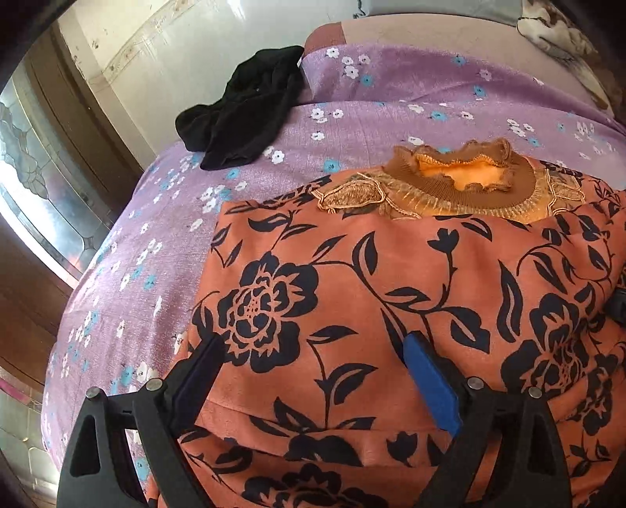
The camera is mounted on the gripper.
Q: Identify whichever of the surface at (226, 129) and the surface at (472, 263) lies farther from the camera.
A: the surface at (226, 129)
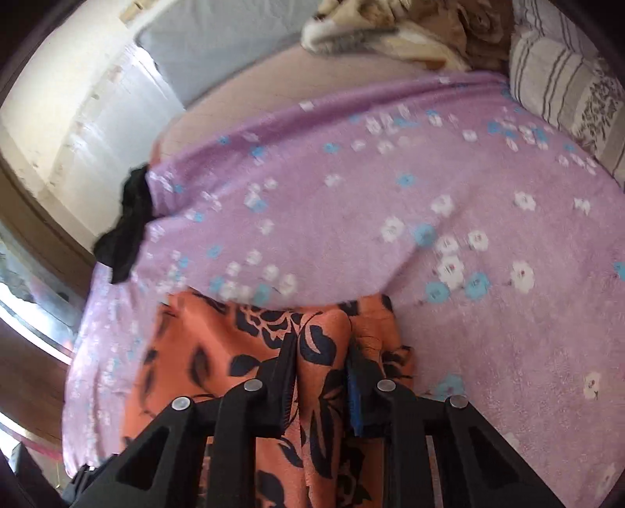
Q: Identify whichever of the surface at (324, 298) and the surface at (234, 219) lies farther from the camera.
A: the surface at (234, 219)
